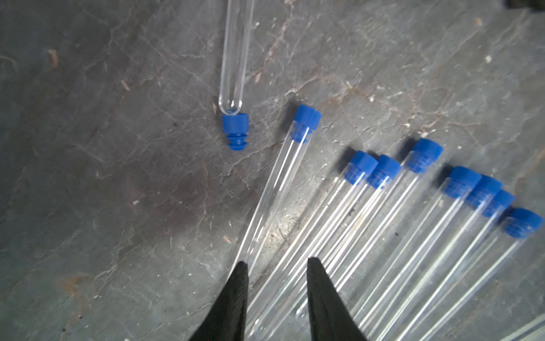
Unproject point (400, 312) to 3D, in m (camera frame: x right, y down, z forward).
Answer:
(0.109, 0.119, 0.165)

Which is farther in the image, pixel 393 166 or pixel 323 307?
pixel 393 166

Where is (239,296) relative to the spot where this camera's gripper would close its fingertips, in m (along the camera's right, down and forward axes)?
(-0.015, 0.000, -0.016)

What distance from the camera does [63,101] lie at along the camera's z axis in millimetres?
114

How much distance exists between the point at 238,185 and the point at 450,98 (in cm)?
16.1

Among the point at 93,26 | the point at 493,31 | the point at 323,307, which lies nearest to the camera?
the point at 323,307

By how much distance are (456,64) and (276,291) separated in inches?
7.96

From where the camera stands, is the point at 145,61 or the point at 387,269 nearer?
the point at 145,61

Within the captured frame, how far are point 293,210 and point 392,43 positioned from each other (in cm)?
12.5

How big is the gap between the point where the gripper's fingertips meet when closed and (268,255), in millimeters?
51

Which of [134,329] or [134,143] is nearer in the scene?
[134,143]

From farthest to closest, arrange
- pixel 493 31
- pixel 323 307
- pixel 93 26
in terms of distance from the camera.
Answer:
1. pixel 493 31
2. pixel 93 26
3. pixel 323 307

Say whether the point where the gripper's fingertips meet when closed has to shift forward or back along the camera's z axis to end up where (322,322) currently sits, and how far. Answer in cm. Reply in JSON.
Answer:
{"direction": "back", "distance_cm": 2.9}

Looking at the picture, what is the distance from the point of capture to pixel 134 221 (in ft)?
0.429

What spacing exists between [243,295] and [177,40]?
13.6cm

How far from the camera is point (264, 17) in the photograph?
11.5cm

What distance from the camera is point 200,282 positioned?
5.64 inches

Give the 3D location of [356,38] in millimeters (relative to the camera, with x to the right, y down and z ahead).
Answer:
(53, -77, 122)

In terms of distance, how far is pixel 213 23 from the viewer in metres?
0.114

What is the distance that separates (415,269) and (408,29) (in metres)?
0.170

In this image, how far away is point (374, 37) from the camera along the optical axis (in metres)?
0.123

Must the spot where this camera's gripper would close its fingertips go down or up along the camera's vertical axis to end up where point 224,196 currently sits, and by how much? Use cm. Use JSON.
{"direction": "up", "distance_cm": 3.0}

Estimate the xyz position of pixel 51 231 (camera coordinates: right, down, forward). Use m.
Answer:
(-0.149, 0.041, 0.127)

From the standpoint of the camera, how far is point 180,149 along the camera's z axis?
0.410ft

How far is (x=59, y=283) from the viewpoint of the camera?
13.4 centimetres

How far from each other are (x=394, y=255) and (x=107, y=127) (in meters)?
0.224

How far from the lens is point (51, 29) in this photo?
107mm
